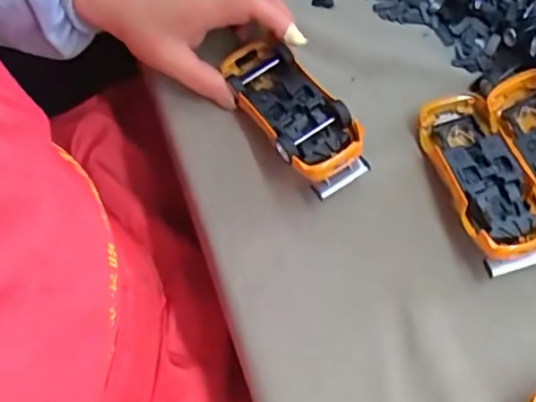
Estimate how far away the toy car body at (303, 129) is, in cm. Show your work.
Edges: (240, 47), (354, 180)
True size ≈ 12.7 cm
Size in the image = √((354 - 240)² + (180 - 47)²) = 175 px
Focal length ≈ 540 px
Depth = focal length · true size / size in the image = 540 · 12.7 / 175 = 39.2 cm
